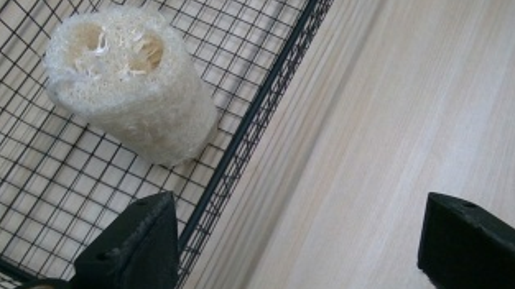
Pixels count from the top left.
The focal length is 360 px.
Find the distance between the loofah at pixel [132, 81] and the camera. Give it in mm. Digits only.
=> 153
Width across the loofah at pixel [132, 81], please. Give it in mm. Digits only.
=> 58
